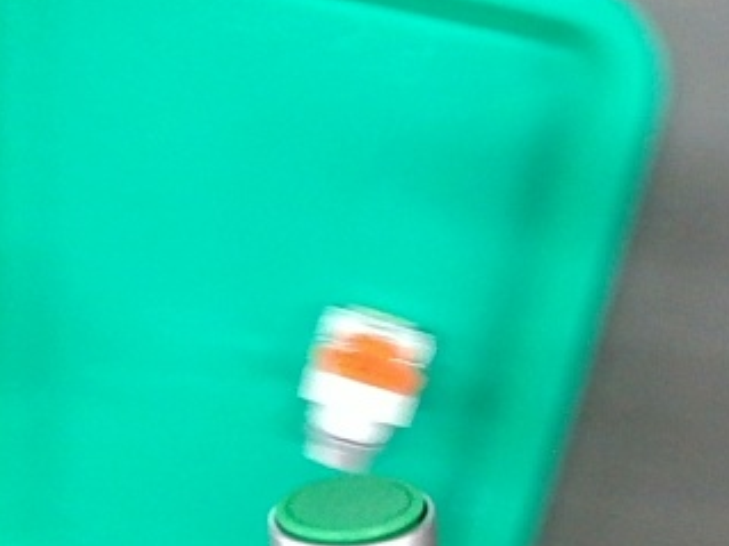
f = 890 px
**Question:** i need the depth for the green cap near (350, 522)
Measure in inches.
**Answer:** 5.4 in

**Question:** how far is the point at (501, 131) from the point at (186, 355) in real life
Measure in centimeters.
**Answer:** 16.2 cm

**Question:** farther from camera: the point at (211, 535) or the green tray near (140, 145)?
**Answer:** the point at (211, 535)

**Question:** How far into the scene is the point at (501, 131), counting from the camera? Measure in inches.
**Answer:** 13.2 in

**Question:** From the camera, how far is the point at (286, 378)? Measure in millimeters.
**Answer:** 382 mm

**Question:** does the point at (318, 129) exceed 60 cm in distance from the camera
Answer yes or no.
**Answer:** no

